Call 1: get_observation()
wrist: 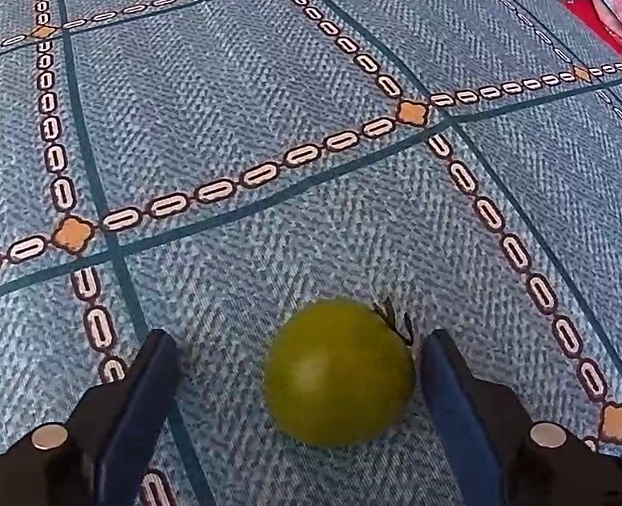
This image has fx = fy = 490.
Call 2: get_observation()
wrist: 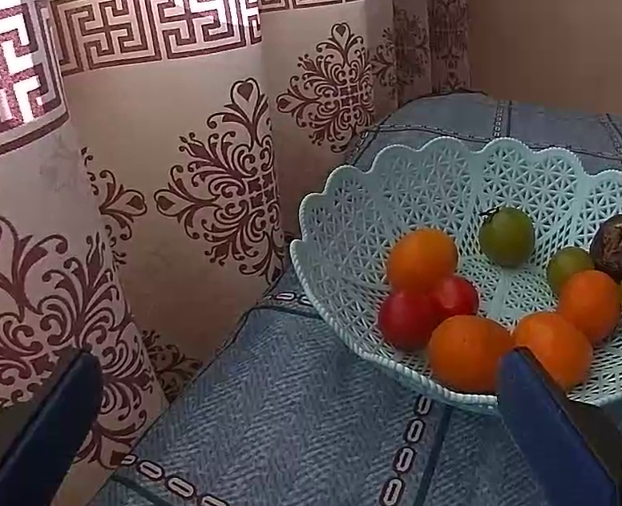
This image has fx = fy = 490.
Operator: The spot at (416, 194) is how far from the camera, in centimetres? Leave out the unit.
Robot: 31.3
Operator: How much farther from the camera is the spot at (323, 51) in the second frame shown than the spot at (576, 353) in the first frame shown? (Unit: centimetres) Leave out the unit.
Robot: 32.1
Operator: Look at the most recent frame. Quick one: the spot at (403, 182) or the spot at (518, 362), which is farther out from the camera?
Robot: spot at (403, 182)
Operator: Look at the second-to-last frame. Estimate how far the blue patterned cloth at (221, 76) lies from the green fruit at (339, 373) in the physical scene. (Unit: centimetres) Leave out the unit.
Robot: 13.3
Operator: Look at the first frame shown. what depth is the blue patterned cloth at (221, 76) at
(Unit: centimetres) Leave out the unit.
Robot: 18.5
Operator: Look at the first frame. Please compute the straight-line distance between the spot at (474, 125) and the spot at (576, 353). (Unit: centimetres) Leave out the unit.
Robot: 9.5
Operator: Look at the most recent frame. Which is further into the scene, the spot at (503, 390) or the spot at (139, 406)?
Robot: spot at (139, 406)
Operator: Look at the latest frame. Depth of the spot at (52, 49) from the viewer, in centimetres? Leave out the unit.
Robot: 15.9
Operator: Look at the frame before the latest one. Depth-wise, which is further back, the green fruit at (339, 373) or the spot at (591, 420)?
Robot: spot at (591, 420)
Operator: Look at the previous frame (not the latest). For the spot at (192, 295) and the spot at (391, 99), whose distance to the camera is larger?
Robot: spot at (391, 99)
